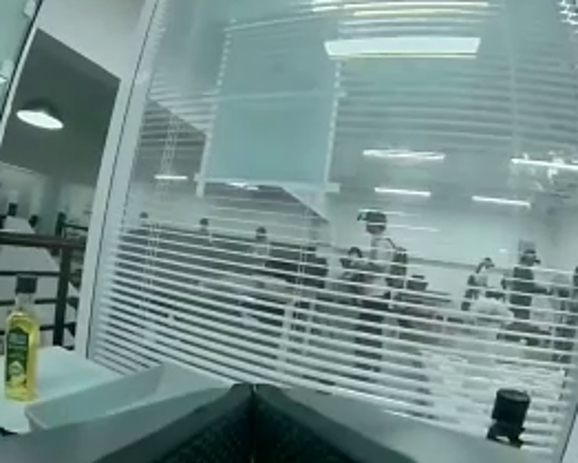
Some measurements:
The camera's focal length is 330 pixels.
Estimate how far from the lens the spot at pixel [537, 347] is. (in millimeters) 496
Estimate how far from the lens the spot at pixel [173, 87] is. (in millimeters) 785
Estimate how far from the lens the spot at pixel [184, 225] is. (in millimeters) 737
